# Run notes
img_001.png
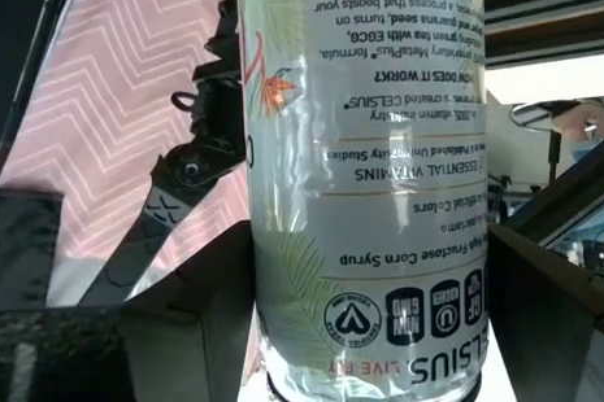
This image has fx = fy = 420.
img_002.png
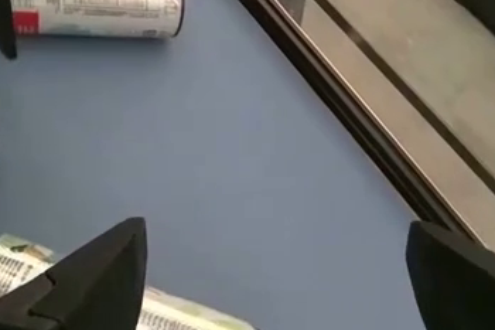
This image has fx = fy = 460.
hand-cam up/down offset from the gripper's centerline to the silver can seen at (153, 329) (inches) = 4 down
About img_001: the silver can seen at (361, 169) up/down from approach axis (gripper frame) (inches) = 1 up
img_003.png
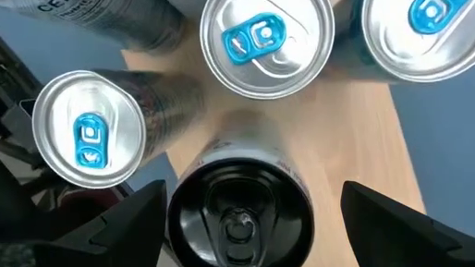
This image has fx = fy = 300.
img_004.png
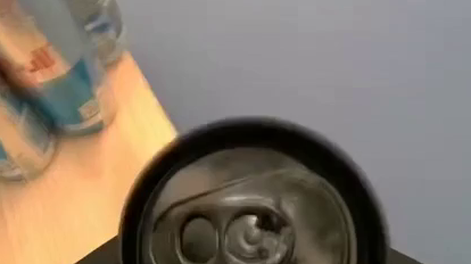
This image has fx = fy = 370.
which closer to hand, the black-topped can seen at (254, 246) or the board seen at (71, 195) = black-topped can
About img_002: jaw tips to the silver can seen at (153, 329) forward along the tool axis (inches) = 3
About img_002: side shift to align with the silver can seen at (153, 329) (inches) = 2 left
